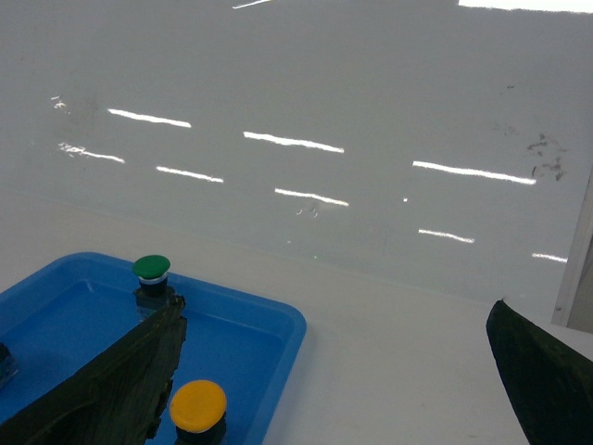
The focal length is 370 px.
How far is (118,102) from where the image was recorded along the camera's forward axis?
63.9 cm

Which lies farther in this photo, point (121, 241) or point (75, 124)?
point (75, 124)

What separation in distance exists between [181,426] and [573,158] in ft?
1.822

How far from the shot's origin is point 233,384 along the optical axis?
1.166 feet

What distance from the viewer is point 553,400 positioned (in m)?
0.077

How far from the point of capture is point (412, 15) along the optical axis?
52.7cm

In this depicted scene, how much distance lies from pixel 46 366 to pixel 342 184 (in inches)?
16.45

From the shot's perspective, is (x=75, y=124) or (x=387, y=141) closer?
(x=387, y=141)

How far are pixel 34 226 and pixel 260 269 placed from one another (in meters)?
0.373

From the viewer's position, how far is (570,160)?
1.622 feet

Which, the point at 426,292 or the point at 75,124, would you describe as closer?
the point at 426,292

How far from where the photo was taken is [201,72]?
1.978 feet

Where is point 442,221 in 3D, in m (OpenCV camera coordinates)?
(0.199, -0.009, 0.529)

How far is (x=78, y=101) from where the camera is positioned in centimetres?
65.8

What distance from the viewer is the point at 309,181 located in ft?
1.862

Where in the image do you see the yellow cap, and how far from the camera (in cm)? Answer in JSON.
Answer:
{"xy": [196, 406], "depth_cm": 25.1}

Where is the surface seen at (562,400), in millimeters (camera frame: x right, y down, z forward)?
(53, 35, 74)

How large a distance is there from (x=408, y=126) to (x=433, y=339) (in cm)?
29.6
